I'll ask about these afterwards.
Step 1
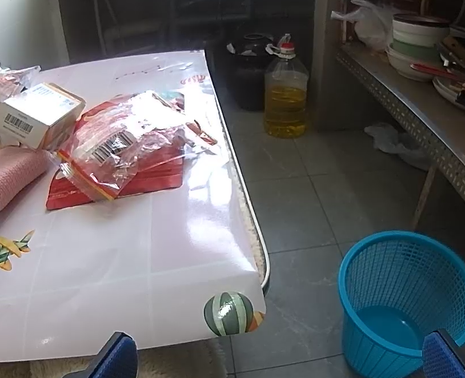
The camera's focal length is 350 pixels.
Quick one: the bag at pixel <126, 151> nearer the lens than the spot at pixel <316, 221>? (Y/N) Y
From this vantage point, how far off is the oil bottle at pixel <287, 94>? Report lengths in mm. roughly 1175 millimeters
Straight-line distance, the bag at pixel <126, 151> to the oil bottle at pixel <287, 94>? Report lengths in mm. roughly 959 millimeters
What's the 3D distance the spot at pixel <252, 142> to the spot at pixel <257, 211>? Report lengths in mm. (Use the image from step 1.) roughly 353 millimeters
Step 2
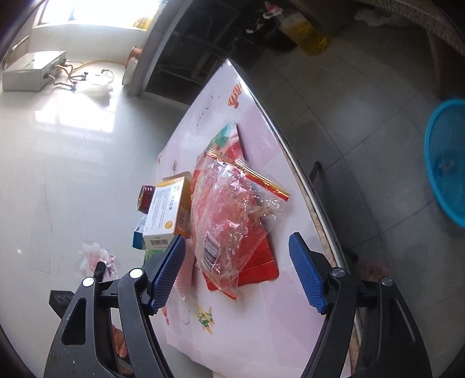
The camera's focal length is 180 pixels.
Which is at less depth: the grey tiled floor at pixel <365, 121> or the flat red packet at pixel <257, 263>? the flat red packet
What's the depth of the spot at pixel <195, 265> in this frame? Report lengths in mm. roughly 266 millimeters
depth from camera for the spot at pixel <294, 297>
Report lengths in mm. roughly 117 millimeters
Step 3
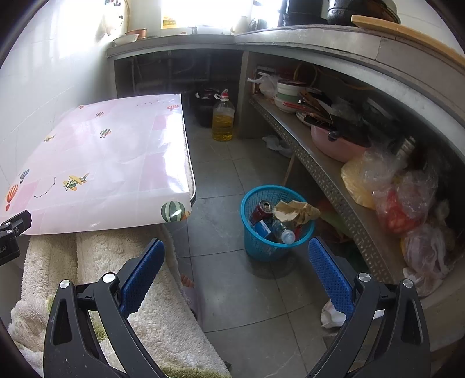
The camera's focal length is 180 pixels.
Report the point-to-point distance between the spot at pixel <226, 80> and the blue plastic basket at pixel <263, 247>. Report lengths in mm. roughly 1431 millimeters
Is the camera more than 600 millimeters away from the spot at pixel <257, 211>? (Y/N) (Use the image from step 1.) Y
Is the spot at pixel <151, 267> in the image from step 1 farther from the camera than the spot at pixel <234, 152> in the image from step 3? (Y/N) N
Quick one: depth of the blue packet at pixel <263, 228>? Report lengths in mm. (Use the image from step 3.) roughly 486 millimeters
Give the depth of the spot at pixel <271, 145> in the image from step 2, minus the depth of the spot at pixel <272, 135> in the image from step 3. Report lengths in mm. -1076 millimeters
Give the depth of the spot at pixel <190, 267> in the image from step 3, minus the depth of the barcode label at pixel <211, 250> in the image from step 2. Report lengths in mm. 405 millimeters
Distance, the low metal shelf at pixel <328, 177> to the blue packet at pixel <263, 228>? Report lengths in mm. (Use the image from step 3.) roughly 240 millimeters
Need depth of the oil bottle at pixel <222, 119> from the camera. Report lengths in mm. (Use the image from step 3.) roughly 1123 millimeters
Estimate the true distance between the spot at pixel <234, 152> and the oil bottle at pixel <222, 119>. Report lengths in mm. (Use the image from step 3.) roughly 250 millimeters
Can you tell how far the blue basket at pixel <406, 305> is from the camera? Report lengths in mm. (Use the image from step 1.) roughly 620 millimeters
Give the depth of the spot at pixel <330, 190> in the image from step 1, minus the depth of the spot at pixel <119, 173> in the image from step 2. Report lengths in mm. 319 millimeters
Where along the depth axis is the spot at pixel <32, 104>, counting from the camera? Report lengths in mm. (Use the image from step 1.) roughly 346 millimeters
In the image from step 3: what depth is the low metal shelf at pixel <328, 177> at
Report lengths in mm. roughly 458 millimeters
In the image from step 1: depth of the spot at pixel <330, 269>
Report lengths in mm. roughly 767 millimeters
